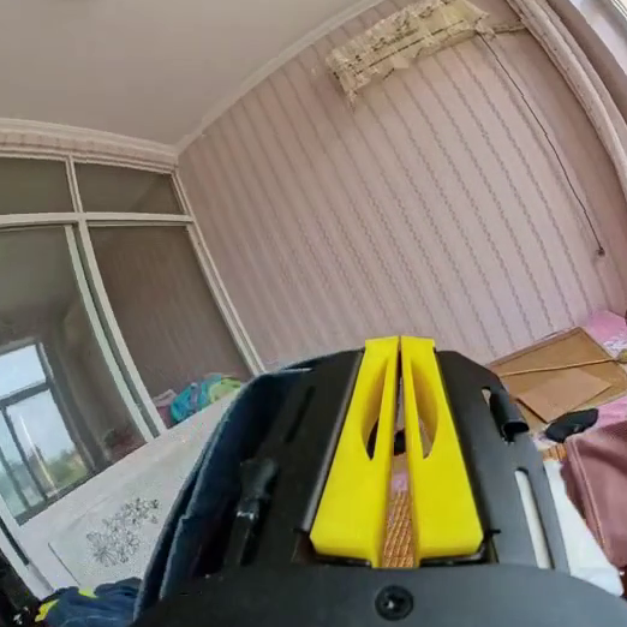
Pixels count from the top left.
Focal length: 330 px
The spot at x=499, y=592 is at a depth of 0.04m.
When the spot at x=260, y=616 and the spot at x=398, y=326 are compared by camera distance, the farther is the spot at x=398, y=326.
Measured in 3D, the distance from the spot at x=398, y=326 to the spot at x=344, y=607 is 2.17m.
